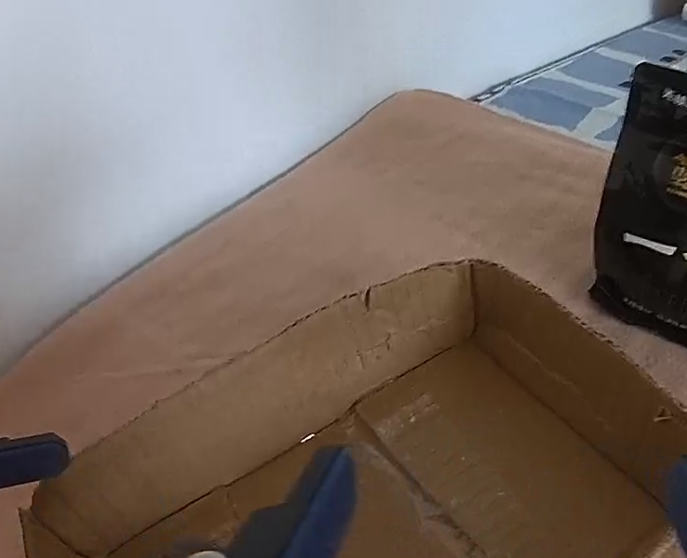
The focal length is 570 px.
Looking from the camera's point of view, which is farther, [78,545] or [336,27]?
[336,27]

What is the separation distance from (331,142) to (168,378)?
291mm

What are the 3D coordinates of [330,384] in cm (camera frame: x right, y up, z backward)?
(-0.8, -5.3, -28.7)

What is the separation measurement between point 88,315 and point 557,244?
1.142 ft

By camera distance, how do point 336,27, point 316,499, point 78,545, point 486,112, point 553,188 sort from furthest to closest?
1. point 486,112
2. point 336,27
3. point 553,188
4. point 78,545
5. point 316,499

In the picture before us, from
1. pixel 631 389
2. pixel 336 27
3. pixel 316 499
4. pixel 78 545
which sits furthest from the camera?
pixel 336 27

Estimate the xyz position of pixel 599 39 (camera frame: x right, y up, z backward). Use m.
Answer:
(0.383, 0.390, -0.786)

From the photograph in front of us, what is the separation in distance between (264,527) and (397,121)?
483 millimetres

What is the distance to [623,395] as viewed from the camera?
21.9 centimetres

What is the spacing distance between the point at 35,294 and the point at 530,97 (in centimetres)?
54.1

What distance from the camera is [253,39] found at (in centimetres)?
44.2

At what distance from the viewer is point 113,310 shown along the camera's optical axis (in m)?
0.404

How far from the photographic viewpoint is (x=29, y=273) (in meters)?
0.396

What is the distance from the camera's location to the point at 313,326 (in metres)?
0.271

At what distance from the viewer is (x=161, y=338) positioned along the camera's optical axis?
1.223 ft

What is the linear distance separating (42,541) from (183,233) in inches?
11.94

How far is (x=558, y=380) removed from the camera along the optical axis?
0.260 metres

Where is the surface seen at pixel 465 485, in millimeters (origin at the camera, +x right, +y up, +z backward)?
(53, -95, -247)

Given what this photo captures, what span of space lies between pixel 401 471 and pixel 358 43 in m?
0.401

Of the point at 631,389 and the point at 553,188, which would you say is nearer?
the point at 631,389

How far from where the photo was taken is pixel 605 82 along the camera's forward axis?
643mm

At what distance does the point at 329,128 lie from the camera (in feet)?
1.753

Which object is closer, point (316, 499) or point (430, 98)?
point (316, 499)
